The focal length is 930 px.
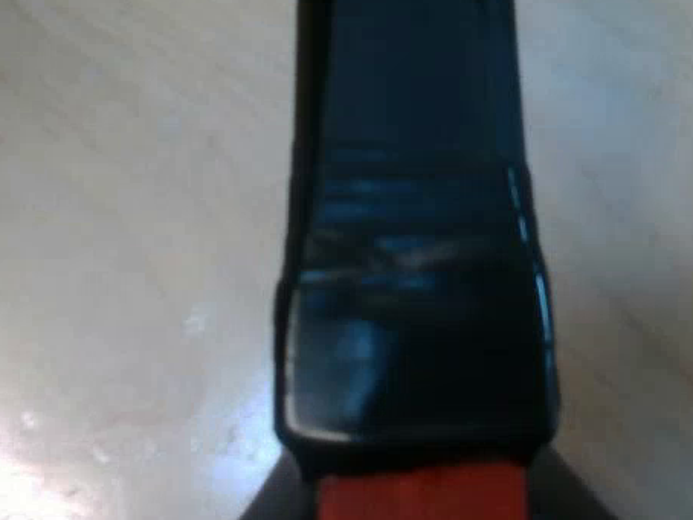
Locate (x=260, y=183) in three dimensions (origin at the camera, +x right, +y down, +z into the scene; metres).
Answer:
(-0.018, -0.016, 0.194)

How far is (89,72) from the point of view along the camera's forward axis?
0.653ft

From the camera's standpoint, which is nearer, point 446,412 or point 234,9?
point 446,412

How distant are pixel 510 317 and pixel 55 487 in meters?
0.13

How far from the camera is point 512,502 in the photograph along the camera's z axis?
0.09 metres

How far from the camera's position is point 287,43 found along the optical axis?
0.20 metres

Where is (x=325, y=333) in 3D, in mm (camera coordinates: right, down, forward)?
(-2, 7, 87)

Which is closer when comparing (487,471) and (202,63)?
(487,471)

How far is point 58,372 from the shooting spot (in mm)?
188

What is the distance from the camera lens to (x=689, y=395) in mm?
185

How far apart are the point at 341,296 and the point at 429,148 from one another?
0.054 ft

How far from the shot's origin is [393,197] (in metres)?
0.09

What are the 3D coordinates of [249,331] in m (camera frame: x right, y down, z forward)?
(-0.020, 0.015, 0.189)

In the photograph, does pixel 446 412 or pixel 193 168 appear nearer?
pixel 446 412

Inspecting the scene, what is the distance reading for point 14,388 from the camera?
0.19 meters

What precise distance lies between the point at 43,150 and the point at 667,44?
0.13 meters

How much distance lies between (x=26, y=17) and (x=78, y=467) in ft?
0.31

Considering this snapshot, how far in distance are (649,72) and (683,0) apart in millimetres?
18

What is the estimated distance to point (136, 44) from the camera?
0.656 feet

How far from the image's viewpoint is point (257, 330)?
189mm

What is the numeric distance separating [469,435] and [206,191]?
4.71 inches
